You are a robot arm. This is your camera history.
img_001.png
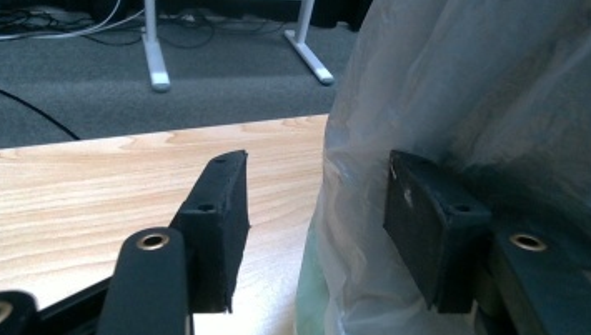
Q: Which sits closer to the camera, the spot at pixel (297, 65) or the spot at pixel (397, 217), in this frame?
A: That's the spot at pixel (397, 217).
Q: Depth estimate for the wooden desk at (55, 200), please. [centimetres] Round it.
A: 26 cm.
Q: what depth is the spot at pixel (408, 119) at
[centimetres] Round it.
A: 10 cm.
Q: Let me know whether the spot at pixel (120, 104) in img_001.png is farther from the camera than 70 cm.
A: yes
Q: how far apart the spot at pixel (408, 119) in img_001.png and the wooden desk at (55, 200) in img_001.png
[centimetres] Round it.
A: About 27 cm, straight-line.
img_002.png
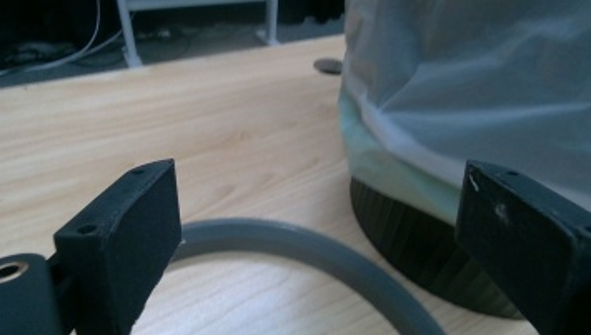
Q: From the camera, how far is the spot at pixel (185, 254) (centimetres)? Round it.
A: About 25 cm.
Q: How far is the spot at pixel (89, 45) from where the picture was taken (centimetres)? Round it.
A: Looks like 171 cm.
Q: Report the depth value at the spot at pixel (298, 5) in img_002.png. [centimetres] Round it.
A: Estimated at 221 cm.
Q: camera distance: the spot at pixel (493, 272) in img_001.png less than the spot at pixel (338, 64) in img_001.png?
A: yes
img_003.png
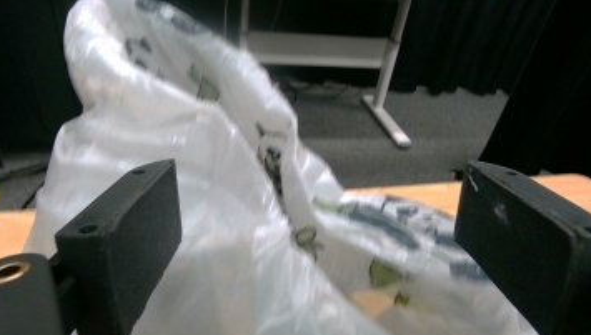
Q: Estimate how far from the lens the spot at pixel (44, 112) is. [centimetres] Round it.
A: 123 cm from the camera.
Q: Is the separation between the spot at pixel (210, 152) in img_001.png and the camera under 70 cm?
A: yes
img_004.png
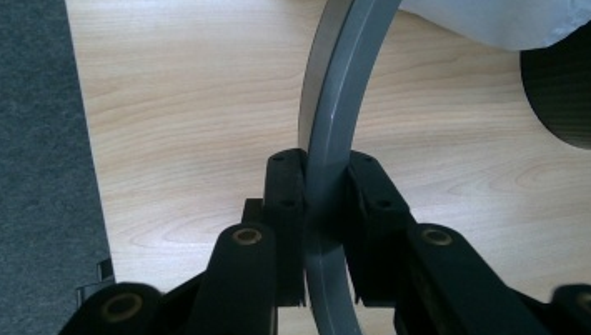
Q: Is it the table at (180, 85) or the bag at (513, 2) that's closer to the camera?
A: I'd say the bag.
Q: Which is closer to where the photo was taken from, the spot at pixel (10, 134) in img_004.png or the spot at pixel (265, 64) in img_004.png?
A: It looks like the spot at pixel (265, 64) in img_004.png is nearer.
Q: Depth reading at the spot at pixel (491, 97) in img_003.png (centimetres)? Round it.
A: Looks like 232 cm.
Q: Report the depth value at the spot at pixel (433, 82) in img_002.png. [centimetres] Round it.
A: Approximately 16 cm.
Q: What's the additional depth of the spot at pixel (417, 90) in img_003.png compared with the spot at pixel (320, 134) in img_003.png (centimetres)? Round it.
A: The spot at pixel (417, 90) in img_003.png is 54 cm farther back.
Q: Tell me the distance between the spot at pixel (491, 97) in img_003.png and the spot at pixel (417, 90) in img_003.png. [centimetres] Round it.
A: Looks like 51 cm.
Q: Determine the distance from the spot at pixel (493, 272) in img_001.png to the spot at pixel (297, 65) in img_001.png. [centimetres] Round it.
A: The distance is about 176 cm.
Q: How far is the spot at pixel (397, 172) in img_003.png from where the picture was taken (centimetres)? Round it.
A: Approximately 155 cm.
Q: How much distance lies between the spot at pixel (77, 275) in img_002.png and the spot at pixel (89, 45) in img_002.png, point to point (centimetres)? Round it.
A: My estimate is 201 cm.
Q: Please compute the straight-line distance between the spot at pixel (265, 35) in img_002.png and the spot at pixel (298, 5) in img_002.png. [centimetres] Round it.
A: I'd say 40 cm.
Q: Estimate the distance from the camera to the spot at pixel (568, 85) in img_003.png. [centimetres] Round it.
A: Its depth is about 116 cm.
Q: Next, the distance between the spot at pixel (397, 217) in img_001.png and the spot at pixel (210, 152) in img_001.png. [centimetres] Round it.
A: My estimate is 26 cm.
